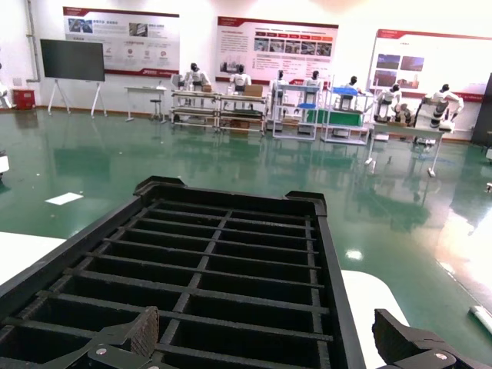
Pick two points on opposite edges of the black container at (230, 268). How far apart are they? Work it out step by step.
Real span ≈ 34.2 cm
Edge pixels: (21, 272), (340, 272)
Span in the image = 340 - 21 = 319 px
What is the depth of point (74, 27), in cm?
622.0
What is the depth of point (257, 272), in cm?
39.0
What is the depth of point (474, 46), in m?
5.794
